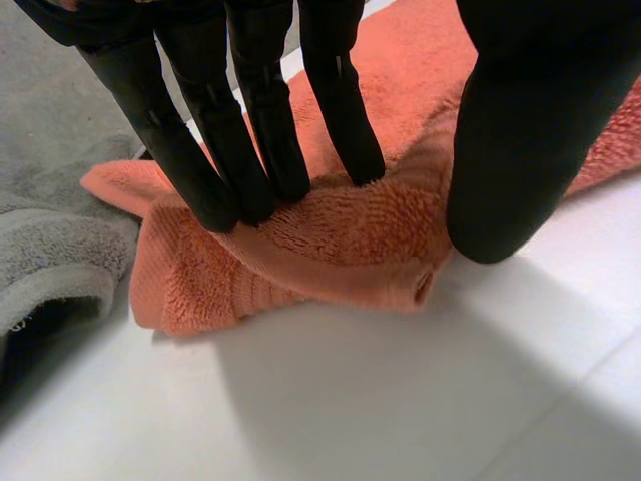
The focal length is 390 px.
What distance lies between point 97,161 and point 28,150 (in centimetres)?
19.7

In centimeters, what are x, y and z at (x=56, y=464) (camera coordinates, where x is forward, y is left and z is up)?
(14.1, 9.6, -8.0)

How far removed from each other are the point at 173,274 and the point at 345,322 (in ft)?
0.23

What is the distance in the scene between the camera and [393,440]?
0.319 ft

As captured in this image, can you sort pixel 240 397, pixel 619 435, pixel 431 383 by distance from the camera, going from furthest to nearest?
pixel 240 397
pixel 431 383
pixel 619 435

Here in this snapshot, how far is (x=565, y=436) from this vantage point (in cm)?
8.3

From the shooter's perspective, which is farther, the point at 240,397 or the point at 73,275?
the point at 73,275

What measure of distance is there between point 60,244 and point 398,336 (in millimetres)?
169

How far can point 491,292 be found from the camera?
0.11 meters

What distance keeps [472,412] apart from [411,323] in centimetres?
3.1

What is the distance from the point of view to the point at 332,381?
117mm

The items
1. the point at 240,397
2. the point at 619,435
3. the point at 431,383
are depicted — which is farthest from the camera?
the point at 240,397

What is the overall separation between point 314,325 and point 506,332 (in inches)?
2.37

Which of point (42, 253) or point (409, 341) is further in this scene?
point (42, 253)

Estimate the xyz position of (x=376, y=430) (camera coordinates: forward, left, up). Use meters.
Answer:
(0.101, -0.014, -0.048)

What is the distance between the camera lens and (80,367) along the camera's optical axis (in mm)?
174

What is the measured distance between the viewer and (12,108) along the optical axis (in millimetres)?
451

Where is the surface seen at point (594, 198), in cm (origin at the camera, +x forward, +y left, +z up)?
(12.2, -8.6, 1.4)

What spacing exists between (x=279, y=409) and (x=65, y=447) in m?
0.09

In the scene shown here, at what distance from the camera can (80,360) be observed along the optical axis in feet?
0.58

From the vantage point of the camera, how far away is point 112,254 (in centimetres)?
20.9

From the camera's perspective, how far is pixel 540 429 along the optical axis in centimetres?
8.6

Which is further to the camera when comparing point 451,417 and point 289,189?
point 289,189
